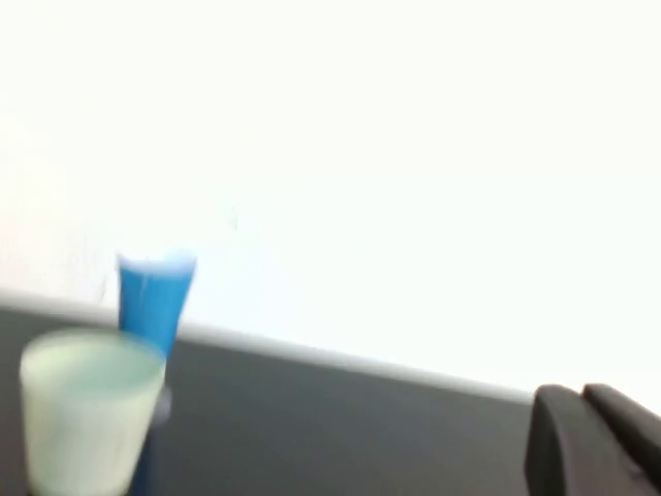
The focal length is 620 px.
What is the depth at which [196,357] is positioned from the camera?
56.6cm

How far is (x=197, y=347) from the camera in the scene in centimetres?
58.1

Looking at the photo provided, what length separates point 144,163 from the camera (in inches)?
23.09

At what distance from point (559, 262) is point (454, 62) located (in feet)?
0.702

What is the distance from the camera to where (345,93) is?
557 mm

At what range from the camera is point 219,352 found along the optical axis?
58.3 centimetres

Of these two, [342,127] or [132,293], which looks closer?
[132,293]

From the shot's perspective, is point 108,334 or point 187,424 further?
point 108,334

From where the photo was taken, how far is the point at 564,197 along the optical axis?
578 mm

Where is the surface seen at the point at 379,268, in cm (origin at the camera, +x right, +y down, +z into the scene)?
(5.6, 1.2, 60.9)

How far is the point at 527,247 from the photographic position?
0.595 meters

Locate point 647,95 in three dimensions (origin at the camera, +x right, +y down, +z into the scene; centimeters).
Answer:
(28.2, -13.9, 54.7)

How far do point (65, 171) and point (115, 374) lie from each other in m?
0.257

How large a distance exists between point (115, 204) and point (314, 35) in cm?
24.5

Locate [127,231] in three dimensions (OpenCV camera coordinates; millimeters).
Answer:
(-189, -23, 609)

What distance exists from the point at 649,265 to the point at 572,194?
0.104 m

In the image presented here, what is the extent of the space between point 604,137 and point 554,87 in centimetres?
6.6

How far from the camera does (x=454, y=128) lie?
56.2 centimetres

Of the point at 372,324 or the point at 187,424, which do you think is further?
the point at 372,324

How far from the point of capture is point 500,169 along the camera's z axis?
1.876 feet

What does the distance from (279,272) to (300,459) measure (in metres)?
0.206
